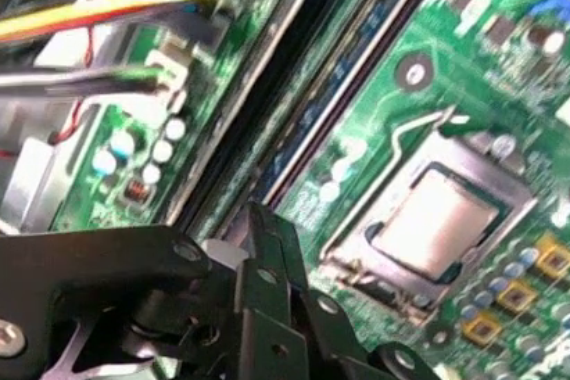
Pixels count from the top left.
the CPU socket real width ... 63 millimeters
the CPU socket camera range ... 189 millimeters
